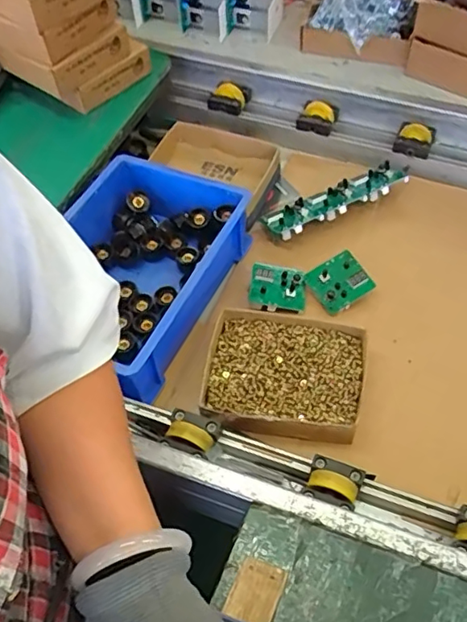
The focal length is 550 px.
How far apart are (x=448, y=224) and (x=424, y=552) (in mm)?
495

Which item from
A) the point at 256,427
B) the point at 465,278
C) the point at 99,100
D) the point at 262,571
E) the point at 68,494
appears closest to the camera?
the point at 68,494

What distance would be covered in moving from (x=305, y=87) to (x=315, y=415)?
0.554 meters

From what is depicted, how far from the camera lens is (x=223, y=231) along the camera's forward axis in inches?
28.55

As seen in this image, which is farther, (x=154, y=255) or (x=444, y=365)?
(x=154, y=255)

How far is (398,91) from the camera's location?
0.842m

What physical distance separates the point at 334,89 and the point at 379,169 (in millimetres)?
154

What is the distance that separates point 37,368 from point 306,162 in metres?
0.658

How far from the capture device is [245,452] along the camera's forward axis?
559mm

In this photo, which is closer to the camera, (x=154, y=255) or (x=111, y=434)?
(x=111, y=434)

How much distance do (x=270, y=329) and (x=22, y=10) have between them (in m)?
0.484

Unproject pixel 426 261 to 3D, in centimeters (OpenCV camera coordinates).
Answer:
(26.4, -6.4, 74.3)

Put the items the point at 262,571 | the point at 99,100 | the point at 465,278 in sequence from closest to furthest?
the point at 262,571
the point at 465,278
the point at 99,100

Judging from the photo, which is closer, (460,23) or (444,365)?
(444,365)

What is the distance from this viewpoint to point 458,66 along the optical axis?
0.813 metres

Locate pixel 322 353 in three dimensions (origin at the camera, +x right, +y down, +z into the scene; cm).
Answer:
(10.2, 5.1, 61.2)

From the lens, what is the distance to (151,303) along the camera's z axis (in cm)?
69.4

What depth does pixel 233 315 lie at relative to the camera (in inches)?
25.54

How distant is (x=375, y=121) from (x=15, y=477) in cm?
76.7

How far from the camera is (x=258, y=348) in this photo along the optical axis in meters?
0.621

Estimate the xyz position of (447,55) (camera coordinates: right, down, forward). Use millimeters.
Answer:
(307, -356, 811)

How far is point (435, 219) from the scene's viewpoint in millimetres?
786

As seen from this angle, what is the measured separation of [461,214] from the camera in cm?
78.5
